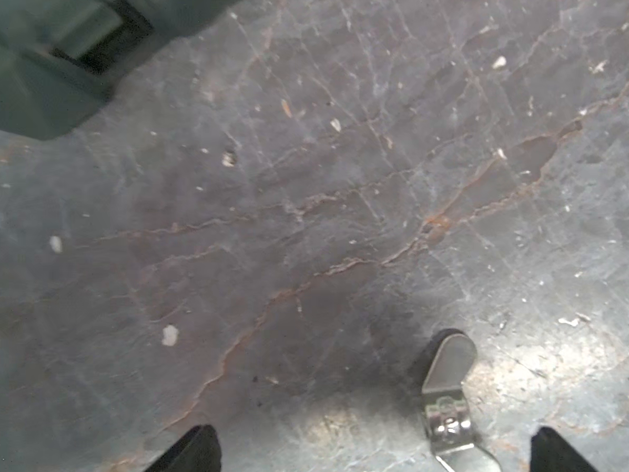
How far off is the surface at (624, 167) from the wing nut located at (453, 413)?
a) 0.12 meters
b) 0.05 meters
a) 0.12 meters
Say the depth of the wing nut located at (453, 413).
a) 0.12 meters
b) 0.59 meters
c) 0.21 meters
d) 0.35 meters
a) 0.12 meters
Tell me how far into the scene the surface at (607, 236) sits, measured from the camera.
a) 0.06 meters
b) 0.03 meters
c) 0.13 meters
c) 0.13 meters
